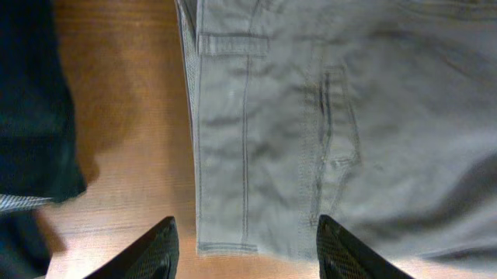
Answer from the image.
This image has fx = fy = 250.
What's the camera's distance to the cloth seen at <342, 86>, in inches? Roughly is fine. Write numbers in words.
Eight inches

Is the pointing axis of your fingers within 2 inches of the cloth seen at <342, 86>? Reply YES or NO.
NO

